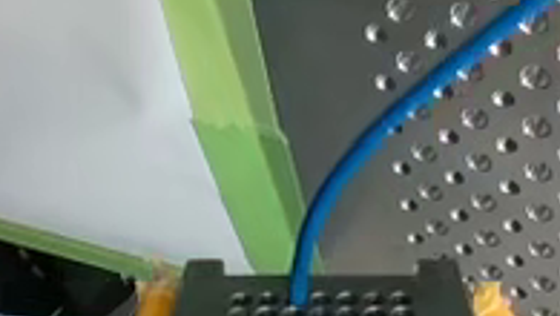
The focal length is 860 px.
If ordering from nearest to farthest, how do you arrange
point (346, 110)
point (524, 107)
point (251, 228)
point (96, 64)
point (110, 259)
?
point (524, 107) → point (346, 110) → point (96, 64) → point (251, 228) → point (110, 259)

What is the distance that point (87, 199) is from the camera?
1.492 feet

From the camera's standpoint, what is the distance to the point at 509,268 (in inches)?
12.88

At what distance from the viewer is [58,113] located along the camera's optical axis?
1.341 ft

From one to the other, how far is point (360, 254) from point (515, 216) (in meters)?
0.083

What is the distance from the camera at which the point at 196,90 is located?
338mm

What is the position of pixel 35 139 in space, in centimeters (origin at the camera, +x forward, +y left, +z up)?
(43.9, 12.2, 0.9)

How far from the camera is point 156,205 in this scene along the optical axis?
1.386 ft

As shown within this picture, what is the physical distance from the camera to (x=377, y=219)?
345 millimetres

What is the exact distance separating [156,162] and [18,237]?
0.189m

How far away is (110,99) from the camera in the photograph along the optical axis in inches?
14.74

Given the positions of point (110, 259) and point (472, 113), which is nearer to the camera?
point (472, 113)

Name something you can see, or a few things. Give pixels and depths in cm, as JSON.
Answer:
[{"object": "green tape", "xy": [222, 38], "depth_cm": 31.1}]

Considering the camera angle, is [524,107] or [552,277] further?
[552,277]

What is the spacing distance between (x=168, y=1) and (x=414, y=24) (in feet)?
0.310

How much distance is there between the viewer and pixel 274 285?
0.120 meters

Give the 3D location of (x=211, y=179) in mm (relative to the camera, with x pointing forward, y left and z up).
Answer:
(380, 30, -10)

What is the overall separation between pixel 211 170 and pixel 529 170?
0.468 feet
